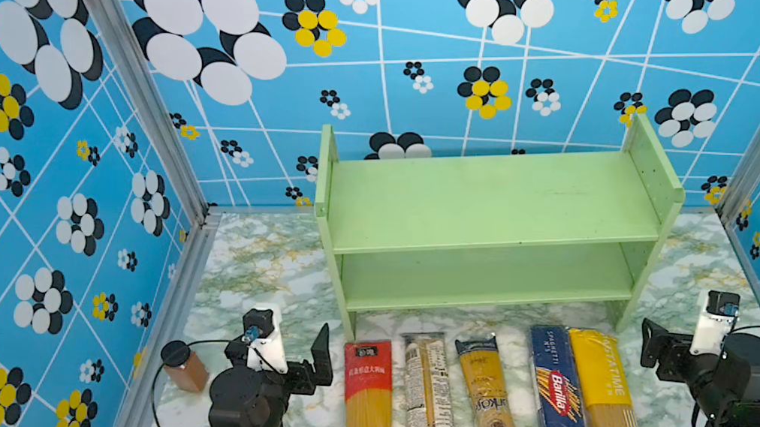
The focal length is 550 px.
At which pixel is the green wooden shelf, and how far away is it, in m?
(446, 238), 0.809 m
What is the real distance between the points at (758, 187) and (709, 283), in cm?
24.3
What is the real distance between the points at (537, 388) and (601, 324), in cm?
20.5
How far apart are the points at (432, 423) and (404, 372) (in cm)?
11.3
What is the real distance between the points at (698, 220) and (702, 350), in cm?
54.4
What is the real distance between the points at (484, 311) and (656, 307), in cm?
33.2
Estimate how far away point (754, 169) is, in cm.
113.7
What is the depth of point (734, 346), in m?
0.654
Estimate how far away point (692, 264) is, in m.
1.130
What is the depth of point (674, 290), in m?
1.086
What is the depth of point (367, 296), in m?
0.914
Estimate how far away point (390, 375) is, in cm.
95.8
